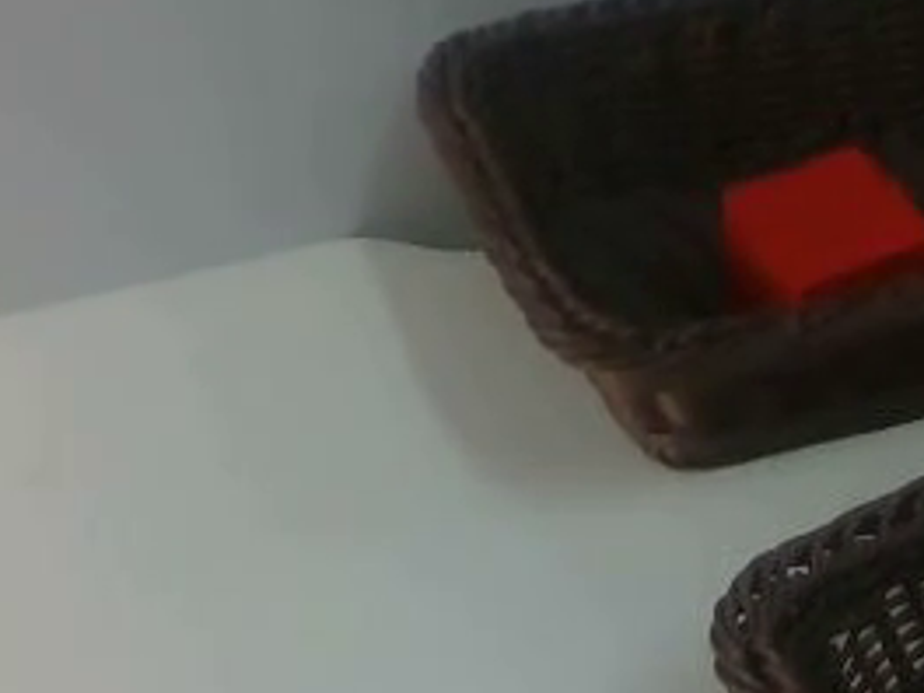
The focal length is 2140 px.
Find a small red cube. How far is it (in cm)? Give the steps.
Location: (824, 225)
Edges: (725, 253), (910, 200)
Span in pixels = √((910 - 725)² + (253 - 200)²) = 192 px
True span ≈ 5.8 cm
Distance = focal length × true span / span in pixels = 2140 × 5.8 / 192 = 64.6 cm
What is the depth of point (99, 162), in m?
0.69
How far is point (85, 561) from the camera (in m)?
0.63
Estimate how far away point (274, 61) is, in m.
0.69
